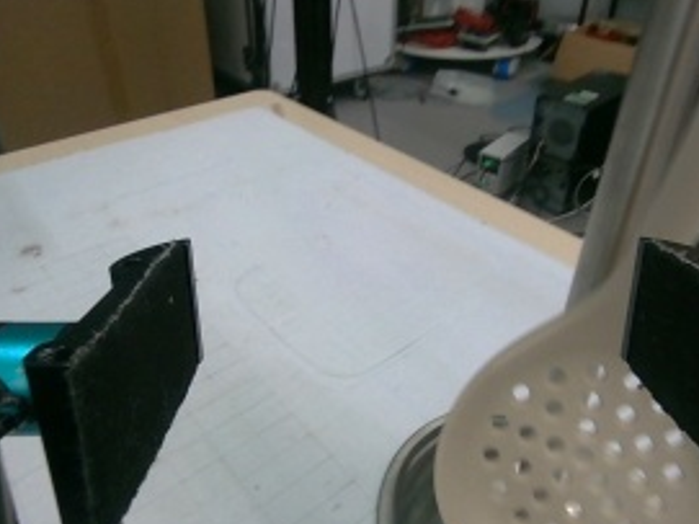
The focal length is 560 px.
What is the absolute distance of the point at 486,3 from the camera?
312.6 centimetres

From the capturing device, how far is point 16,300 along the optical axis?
0.420 meters

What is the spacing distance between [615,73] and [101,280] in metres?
1.819

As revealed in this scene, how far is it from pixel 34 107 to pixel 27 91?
5.2cm

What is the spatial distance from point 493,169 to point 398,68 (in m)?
1.236

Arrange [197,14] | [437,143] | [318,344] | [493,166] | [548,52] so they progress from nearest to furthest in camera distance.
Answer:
1. [318,344]
2. [493,166]
3. [197,14]
4. [437,143]
5. [548,52]

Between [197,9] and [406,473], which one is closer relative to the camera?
[406,473]

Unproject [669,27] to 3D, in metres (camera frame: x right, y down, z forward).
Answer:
(0.082, -0.060, 0.141)

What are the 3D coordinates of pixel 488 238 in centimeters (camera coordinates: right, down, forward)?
(12.1, -2.0, 48.5)

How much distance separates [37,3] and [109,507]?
1.968 meters

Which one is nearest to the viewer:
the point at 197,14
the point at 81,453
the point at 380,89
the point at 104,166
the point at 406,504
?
the point at 81,453

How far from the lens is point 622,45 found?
89.53 inches

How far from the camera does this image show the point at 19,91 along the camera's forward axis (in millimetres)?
1731

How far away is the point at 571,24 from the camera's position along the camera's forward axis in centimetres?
290.2

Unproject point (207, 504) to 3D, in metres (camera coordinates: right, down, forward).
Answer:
(-0.072, 0.124, 0.287)

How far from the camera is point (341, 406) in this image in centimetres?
33.8

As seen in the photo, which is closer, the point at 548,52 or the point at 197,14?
the point at 197,14

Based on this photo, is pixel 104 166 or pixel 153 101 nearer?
pixel 104 166

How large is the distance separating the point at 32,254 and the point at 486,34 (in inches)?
106.34

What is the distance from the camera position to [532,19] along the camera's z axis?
9.788ft

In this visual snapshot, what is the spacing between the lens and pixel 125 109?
1.927 metres

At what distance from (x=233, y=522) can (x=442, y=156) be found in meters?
1.910

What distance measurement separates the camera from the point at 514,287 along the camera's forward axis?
42.9 centimetres
